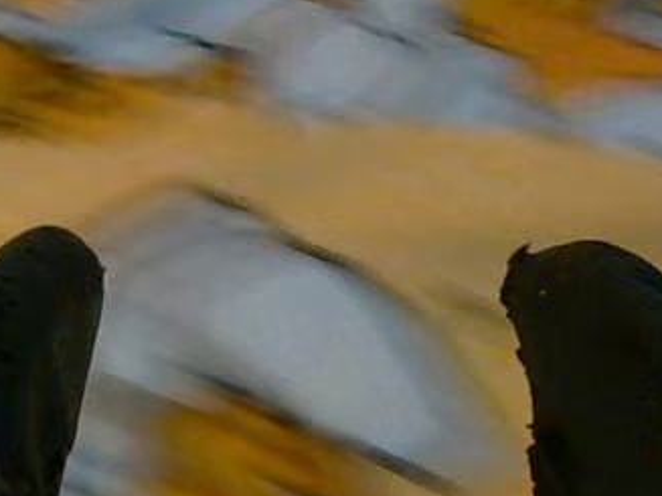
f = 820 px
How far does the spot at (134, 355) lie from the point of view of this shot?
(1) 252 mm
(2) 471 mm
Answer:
1
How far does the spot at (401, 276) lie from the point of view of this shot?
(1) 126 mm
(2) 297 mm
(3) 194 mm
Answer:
2
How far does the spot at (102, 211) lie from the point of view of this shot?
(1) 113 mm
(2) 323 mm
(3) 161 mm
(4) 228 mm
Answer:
2
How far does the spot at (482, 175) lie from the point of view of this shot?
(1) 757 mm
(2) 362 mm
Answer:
2
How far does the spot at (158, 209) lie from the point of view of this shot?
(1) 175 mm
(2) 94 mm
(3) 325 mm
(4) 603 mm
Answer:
3
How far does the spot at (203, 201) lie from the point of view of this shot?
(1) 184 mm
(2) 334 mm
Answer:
2
